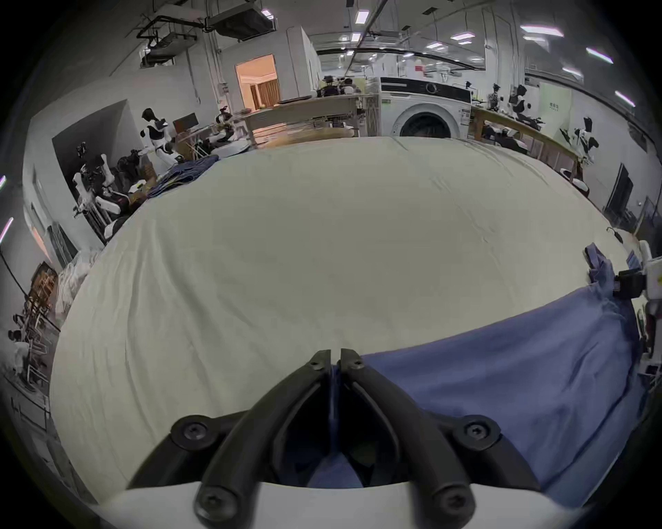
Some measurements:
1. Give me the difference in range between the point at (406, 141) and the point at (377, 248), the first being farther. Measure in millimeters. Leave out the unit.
352
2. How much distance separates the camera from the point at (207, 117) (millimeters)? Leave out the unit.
3564
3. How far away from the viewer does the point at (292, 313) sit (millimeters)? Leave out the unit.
179
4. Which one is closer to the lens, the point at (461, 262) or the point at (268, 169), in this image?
point at (461, 262)
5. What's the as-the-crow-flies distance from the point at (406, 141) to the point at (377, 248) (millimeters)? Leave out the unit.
588
